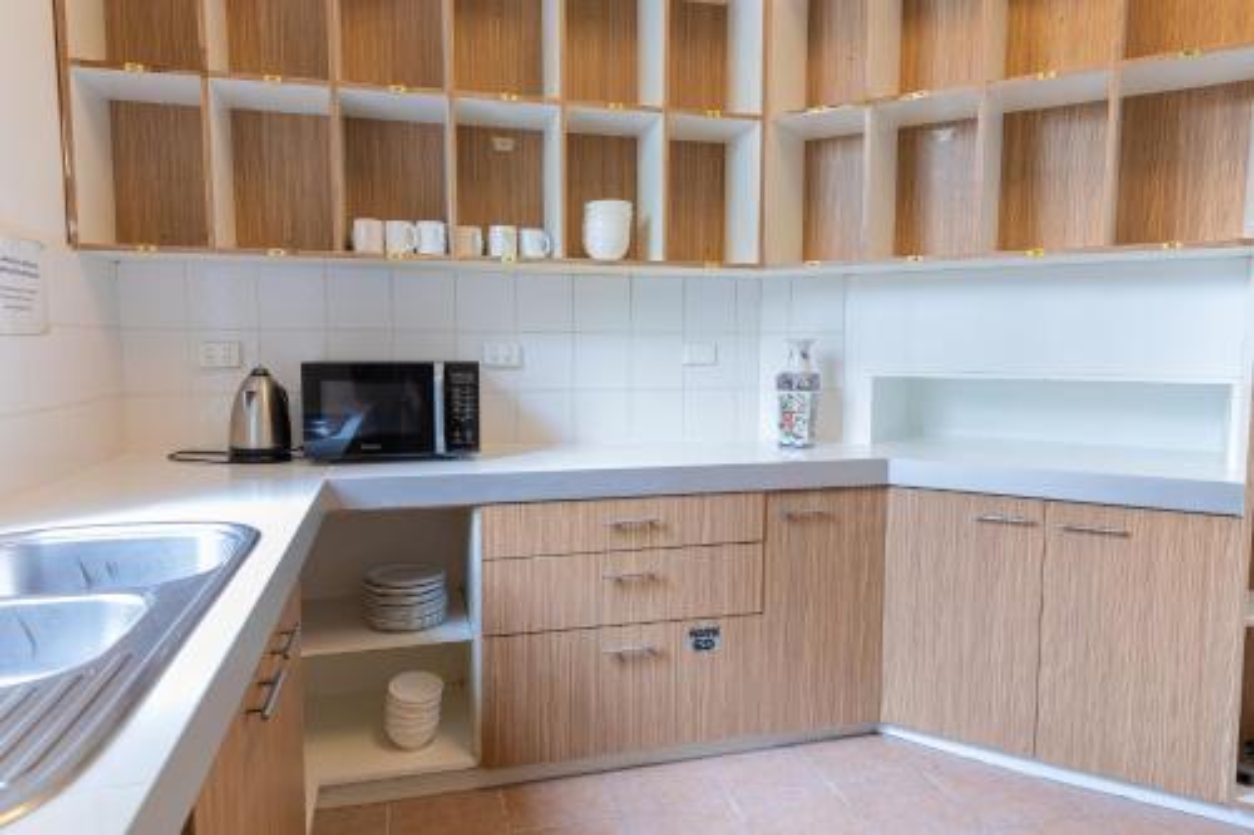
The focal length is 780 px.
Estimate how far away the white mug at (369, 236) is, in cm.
203.3
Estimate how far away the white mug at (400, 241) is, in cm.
203.5
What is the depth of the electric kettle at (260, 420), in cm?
200.6
